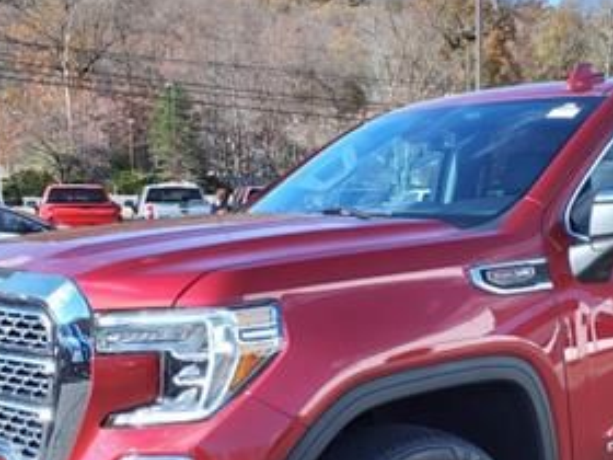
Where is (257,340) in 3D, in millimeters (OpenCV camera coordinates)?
(-123, 279, 2784)

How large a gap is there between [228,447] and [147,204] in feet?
96.9

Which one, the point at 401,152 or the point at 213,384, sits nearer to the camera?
the point at 213,384

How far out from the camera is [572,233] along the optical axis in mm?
3390

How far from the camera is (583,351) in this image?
3.32 m

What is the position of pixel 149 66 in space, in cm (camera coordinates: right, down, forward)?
(-1089, -1138, 8104)

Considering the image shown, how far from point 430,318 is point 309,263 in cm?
38

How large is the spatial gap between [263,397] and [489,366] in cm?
73

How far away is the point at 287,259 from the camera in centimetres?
295

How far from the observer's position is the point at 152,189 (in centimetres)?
3238

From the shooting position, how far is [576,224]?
3.42 meters

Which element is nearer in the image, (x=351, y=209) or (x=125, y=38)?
(x=351, y=209)

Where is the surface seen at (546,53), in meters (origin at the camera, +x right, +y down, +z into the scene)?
(13.93, -10.22, 64.07)

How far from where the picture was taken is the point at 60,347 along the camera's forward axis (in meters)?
2.86

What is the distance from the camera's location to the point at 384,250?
3079mm

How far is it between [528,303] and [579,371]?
286 millimetres

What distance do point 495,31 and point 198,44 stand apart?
26.1m

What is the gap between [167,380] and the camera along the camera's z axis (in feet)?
9.13

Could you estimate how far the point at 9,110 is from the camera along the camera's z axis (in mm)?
79313

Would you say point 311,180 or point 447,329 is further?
point 311,180

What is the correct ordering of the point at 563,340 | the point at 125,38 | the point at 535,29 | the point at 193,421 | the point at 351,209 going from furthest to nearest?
1. the point at 125,38
2. the point at 535,29
3. the point at 351,209
4. the point at 563,340
5. the point at 193,421

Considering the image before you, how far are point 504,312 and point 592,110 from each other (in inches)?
37.8

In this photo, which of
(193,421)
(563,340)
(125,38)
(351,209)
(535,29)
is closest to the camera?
(193,421)
